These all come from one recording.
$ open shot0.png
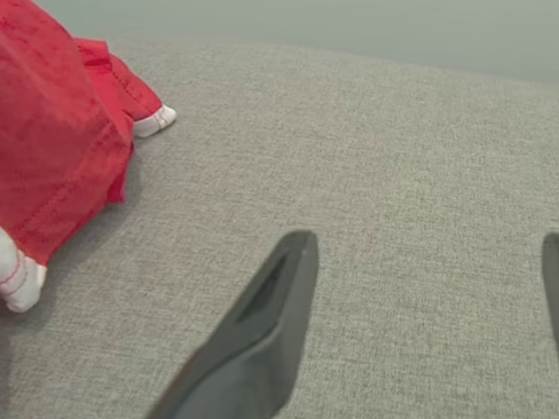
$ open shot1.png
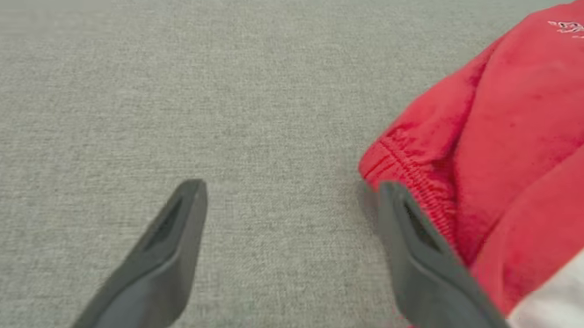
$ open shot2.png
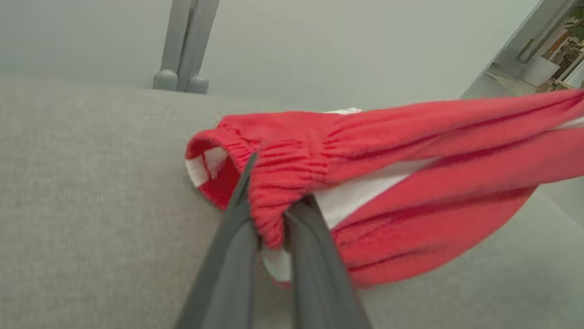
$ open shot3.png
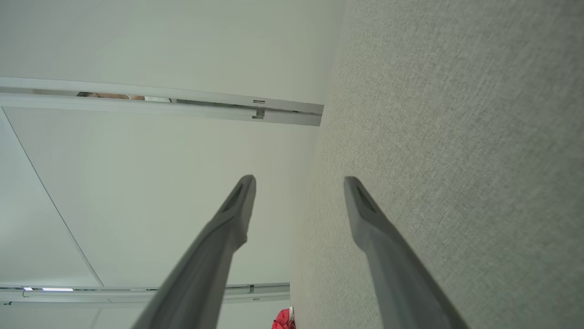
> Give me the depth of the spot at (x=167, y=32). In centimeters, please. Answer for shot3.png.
38.0 cm.
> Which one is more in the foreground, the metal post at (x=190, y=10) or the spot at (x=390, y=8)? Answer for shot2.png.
The metal post at (x=190, y=10) is nearer.
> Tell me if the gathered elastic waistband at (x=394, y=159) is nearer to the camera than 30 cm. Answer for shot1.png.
yes
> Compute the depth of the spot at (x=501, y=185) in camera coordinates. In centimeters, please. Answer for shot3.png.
The spot at (x=501, y=185) sits about 11.2 cm away.
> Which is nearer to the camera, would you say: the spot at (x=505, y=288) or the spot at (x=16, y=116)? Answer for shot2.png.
The spot at (x=16, y=116), I think.
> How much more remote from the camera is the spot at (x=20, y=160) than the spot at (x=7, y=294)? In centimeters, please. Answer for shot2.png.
It's 4.4 cm deeper.
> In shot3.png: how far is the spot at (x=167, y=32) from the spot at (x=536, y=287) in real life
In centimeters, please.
Somewhere around 51.3 cm.
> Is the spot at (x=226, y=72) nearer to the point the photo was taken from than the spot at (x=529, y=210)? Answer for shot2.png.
no
